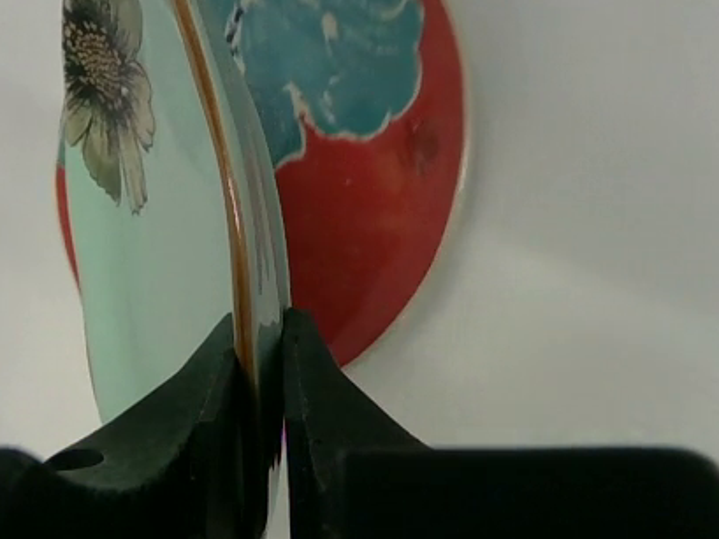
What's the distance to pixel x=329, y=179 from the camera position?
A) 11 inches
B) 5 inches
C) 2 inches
A)
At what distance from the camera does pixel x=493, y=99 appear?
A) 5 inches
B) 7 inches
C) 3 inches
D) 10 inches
D)
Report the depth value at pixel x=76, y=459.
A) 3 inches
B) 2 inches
A)
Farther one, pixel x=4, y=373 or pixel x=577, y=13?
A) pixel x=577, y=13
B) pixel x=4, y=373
B)
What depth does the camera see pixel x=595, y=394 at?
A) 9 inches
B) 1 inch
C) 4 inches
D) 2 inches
A)
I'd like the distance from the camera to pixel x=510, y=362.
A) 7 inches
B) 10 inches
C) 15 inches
B)
